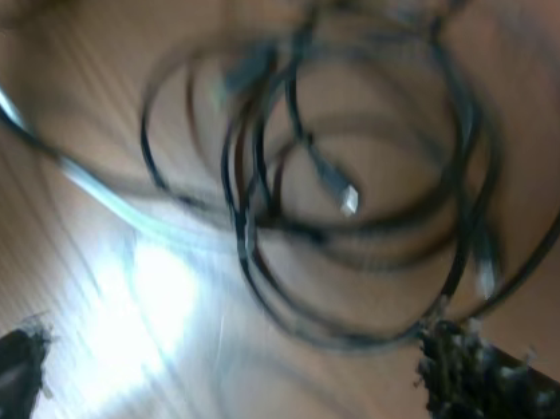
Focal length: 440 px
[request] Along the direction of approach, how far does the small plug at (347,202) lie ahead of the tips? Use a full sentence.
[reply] For the fingertips to be even with the small plug at (347,202), the arm must advance 153 mm.
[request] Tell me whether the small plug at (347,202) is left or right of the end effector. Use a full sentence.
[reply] Relative to the end effector, the small plug at (347,202) falls on the right.
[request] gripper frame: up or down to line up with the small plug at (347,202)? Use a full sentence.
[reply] In the tool frame, pointing straight at the small plug at (347,202) requires the gripper to move down.
